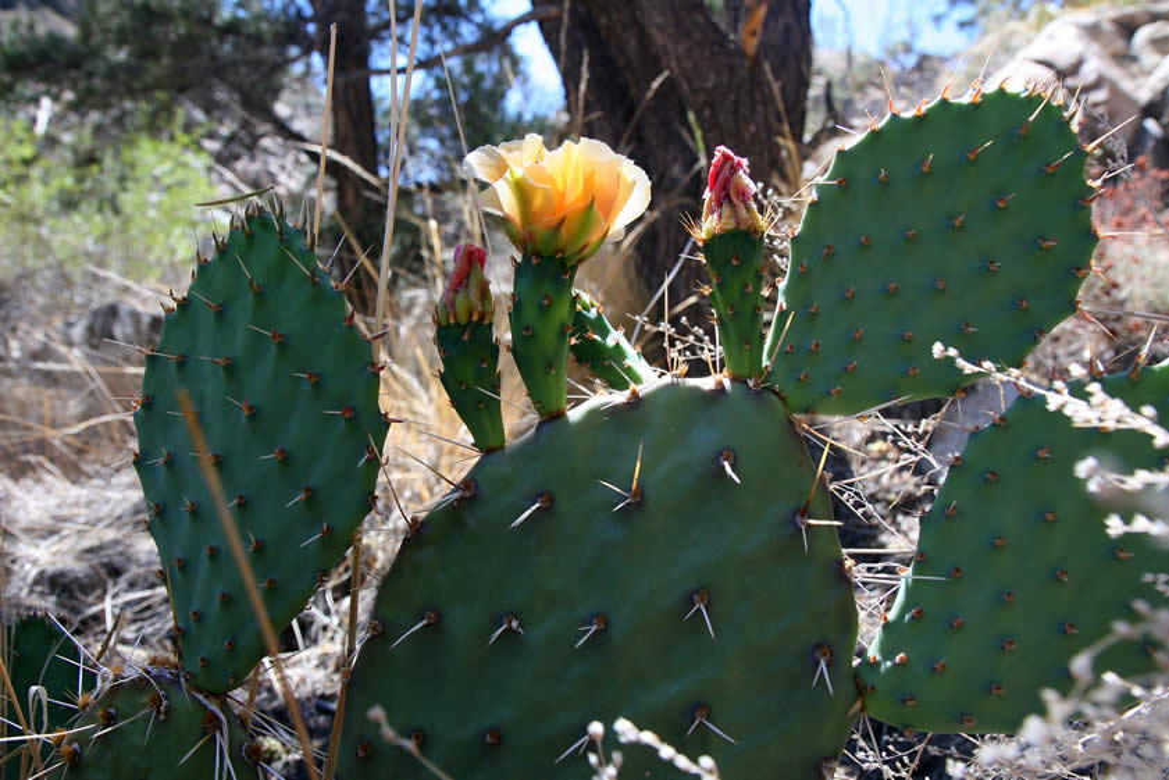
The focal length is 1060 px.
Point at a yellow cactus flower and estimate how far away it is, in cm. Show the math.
Position in the image: (560, 193)
Edges: (469, 171), (644, 207)
Size in pixels = √((644 − 469)² + (207 − 171)²) = 179 px
Real size ≈ 6.6 cm
Depth = focal length × real size ÷ size in pixels = 1060 × 6.6 ÷ 179 = 39.1 cm
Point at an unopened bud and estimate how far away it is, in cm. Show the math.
Position in the image: (730, 196)
Edges: (724, 146), (731, 230)
Size in pixels = √((731 − 724)² + (230 − 146)²) = 84 px
Real size ≈ 3.3 cm
Depth = focal length × real size ÷ size in pixels = 1060 × 3.3 ÷ 84 = 41.6 cm
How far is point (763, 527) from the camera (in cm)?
39.5
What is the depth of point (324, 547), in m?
0.408
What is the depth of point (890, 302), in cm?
48.2
